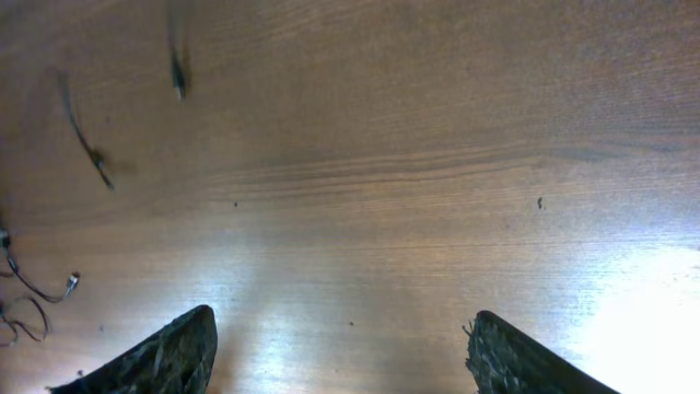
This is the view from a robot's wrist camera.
Of the spot at pixel (253,363) and the spot at pixel (312,155), which lies nearer to the camera?
The spot at pixel (312,155)
Which object lies further away from the lens, the spot at pixel (205,174) or the spot at pixel (471,209)?
The spot at pixel (205,174)
Of the two, the spot at pixel (65,298) and the spot at pixel (625,62), which one is farther back?
The spot at pixel (65,298)
Could you work out the distance between the spot at pixel (312,155) and the spot at pixel (205,174)? Answer in meters. Round it.
0.16 m
The spot at pixel (661,161) is how far from the spot at pixel (65,298)? Answer in meters. Round it.
0.86 m
The spot at pixel (471,209) is how far from the spot at pixel (253,363)? Answer in meters. Round it.
0.37 m
